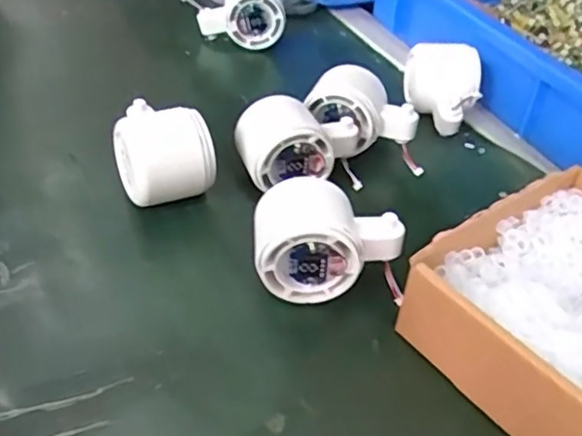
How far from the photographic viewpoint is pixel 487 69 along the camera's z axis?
1.741 feet

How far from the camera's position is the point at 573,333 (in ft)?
1.001

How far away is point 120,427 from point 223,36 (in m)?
0.440

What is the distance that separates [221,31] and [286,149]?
272 millimetres

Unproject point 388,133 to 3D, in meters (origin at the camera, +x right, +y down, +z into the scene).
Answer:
(0.073, -0.063, 0.459)

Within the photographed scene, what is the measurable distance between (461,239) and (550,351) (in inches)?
2.96

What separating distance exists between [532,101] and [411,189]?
0.379 feet

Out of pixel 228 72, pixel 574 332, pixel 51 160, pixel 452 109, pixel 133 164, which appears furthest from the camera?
pixel 228 72

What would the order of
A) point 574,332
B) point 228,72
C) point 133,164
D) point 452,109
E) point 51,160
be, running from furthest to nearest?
point 228,72, point 452,109, point 51,160, point 133,164, point 574,332

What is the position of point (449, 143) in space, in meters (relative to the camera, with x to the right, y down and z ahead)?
(0.134, -0.062, 0.513)

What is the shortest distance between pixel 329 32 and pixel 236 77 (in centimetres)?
12.0

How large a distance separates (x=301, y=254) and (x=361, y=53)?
0.351 metres

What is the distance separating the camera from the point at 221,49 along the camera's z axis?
2.081 ft

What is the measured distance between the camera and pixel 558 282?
0.347 m

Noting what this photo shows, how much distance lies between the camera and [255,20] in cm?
59.2

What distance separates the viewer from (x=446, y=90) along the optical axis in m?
0.493

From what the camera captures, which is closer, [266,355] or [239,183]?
[266,355]

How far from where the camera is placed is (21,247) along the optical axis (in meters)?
0.366

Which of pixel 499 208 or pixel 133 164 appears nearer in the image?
pixel 499 208

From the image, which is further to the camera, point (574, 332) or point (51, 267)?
point (51, 267)

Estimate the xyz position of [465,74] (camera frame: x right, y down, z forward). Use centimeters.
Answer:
(14.0, -11.5, 48.7)

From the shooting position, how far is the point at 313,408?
0.999ft

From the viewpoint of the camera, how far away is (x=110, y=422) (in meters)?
0.283
